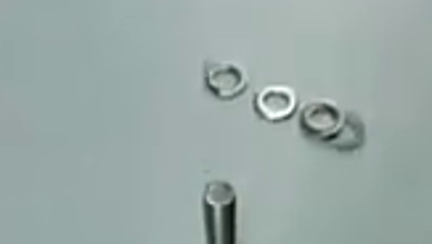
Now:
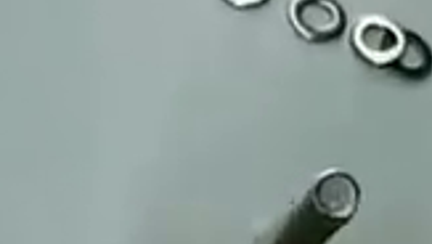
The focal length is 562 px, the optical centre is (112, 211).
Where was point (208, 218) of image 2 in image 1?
out of view
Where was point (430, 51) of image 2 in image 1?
[362, 128]
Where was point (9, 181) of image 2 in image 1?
[38, 212]
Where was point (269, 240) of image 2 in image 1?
out of view
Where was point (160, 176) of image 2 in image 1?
[144, 214]
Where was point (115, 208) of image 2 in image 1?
[109, 234]
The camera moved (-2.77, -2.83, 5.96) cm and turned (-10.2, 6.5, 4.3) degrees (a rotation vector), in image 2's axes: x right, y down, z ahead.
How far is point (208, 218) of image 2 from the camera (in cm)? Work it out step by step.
In image 1: out of view, so can't triangulate
Depth ≈ 15.6 cm
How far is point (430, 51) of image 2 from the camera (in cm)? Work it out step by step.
In image 1: (362, 128)
Lens distortion: too large to triangulate
Depth ≈ 16.2 cm
